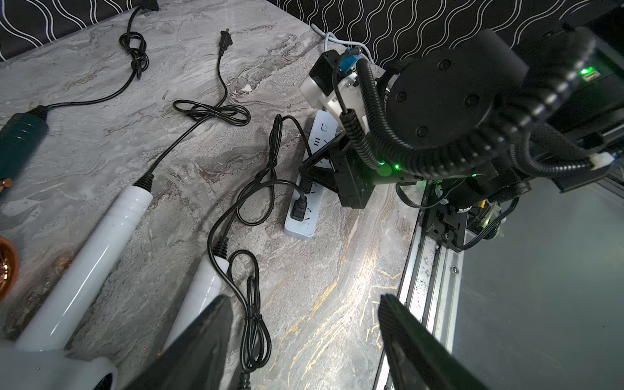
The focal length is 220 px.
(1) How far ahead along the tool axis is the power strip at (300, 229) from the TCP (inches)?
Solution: 7.3 inches along the approach axis.
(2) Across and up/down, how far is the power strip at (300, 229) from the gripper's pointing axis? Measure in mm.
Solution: Go 10 millimeters to the left and 105 millimeters down.
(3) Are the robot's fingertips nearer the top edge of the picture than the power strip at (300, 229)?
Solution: No.
